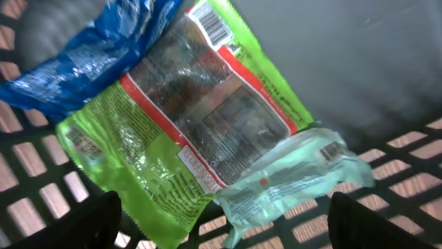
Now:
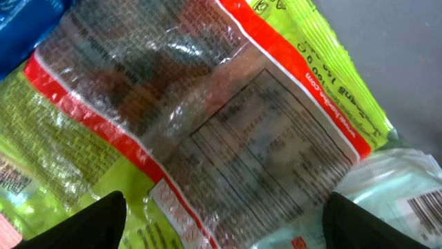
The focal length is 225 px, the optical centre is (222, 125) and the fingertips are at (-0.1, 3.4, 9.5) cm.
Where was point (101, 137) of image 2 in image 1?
[154, 121]
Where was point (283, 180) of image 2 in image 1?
[252, 141]
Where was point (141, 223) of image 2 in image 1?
[171, 173]
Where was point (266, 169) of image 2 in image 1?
[243, 135]
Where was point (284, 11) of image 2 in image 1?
[250, 59]
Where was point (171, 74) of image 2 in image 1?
[194, 88]
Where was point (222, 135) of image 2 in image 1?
[219, 119]
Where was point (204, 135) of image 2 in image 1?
[210, 119]
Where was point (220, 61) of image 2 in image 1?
[219, 82]
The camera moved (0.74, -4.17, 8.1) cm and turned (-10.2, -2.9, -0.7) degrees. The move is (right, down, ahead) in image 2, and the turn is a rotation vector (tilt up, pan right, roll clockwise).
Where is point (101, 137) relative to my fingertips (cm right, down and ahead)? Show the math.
In image 1: (154, 121)
Lens distortion: small
Corrected for the turn = (154, 121) rotated by (10.2, 2.9, 0.7) degrees = (165, 80)
Shift in x = 165 − 101 = 64 px
Pixels from centre = 165 − 222 = -57 px
Depth = (focal length × move right − pixels from centre × move ahead) / shift = (225 × 0.74 − (-57) × 8.1) / 64 = (166.5 − (-461.7)) / 64 = 628.2 / 64 = 9.8 cm
Right of the camera = (x − centre x) × depth / focal length = (101 − 222) × 9.8 / 225 = -5.3 cm
Down from the camera = (y − centre y) × depth / focal length = (137 − 125) × 9.8 / 225 = 0.5 cm
From the fingertips = (right, down, depth) − fingertips = (-5.3, 0.5, 9.8) − (-0.1, 3.4, 9.5) = (-5.2, -2.9, 0.3) cm
Between the fingers? no
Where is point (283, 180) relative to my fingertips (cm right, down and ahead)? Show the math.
In image 1: (252, 141)
Lens distortion: small
Corrected for the turn = (252, 141) rotated by (10.2, 2.9, 0.7) degrees = (264, 101)
Shift in y = 101 − 180 = -79 px
Pixels from centre = 101 − 125 = -24 px
Depth = (focal length × move down − pixels from centre × move ahead) / shift = (225 × (-4.17) − (-24) × 8.1) / (-79) = (-938.25 − (-194.4)) / (-79) = -743.85 / (-79) = 9.4 cm
Right of the camera = (x − centre x) × depth / focal length = (283 − 222) × 9.4 / 225 = 2.5 cm
Down from the camera = (y − centre y) × depth / focal length = (180 − 125) × 9.4 / 225 = 2.3 cm
From the fingertips = (right, down, depth) − fingertips = (2.5, 2.3, 9.4) − (-0.1, 3.4, 9.5) = (2.6, -1.1, -0.1) cm
Between the fingers? maybe
